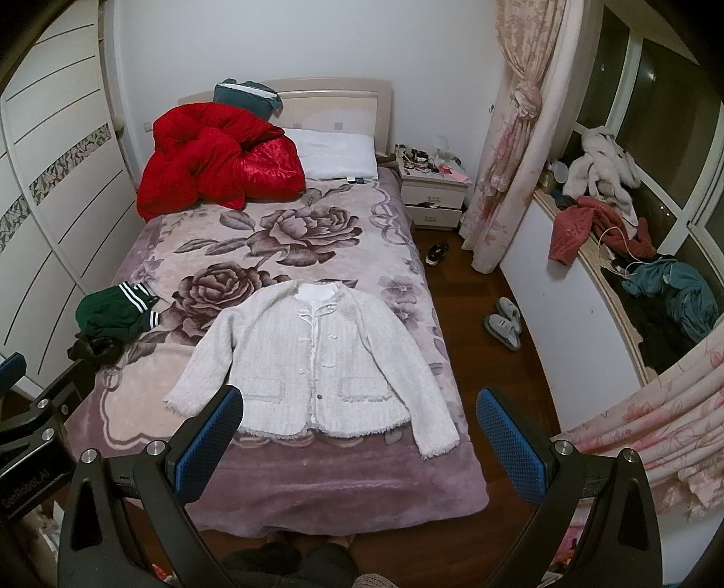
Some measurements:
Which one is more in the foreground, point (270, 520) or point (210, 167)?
Point (270, 520)
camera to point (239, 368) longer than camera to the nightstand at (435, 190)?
No
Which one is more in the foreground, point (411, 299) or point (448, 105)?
Point (411, 299)
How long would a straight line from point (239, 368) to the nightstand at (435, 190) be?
~152.8 cm
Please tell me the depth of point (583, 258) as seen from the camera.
~91.6 cm
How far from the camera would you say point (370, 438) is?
~65.4 cm
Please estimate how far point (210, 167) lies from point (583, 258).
~176.6 cm
